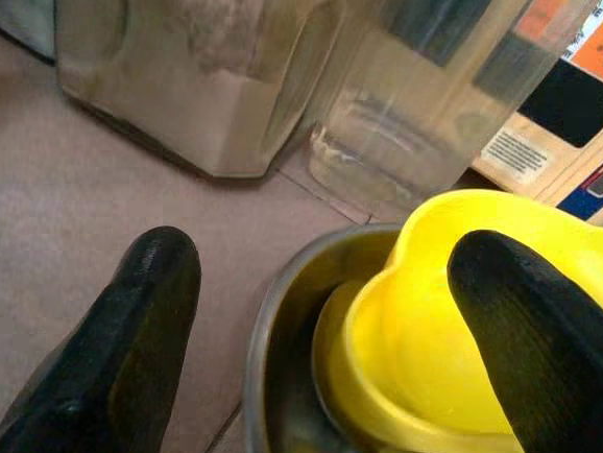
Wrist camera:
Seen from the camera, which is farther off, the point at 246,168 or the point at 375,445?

point at 246,168

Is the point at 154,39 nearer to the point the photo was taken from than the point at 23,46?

yes

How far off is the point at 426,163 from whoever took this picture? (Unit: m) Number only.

0.229

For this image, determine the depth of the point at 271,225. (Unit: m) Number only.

0.189

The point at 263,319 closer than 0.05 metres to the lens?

no

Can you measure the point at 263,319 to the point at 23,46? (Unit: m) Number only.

0.189

